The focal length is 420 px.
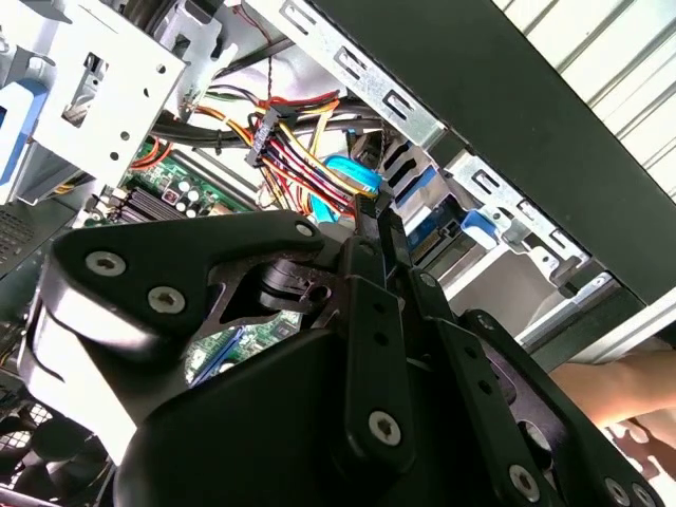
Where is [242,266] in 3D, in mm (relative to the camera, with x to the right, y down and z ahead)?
(-22, 4, 97)

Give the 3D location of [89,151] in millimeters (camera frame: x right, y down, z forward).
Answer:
(-97, -39, 162)

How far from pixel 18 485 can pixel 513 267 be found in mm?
391

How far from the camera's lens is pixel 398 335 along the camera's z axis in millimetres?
89

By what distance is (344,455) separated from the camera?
6.1 centimetres

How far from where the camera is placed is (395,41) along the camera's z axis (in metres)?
0.134

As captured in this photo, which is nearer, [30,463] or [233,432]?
[233,432]

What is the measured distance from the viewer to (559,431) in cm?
9.5

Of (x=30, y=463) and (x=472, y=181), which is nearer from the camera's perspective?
(x=472, y=181)

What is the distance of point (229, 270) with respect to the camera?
9.3 centimetres

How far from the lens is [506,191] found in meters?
0.167

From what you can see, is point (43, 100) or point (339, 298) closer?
point (339, 298)

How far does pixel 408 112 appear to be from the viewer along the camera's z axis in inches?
5.96

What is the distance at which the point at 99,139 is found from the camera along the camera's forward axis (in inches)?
6.29

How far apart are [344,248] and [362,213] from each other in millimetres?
35

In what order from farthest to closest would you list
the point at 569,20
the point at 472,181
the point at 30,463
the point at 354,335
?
the point at 30,463 → the point at 569,20 → the point at 472,181 → the point at 354,335

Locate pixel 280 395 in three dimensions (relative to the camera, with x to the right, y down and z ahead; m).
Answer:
(-0.009, 0.024, 0.070)

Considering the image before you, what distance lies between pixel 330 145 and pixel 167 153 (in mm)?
125

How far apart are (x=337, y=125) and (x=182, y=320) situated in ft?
0.664

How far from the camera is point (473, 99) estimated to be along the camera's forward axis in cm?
14.4

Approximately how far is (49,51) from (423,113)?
13.3 cm

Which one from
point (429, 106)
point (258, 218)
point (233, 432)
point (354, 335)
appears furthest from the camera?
point (429, 106)

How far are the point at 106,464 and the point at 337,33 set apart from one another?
385 millimetres
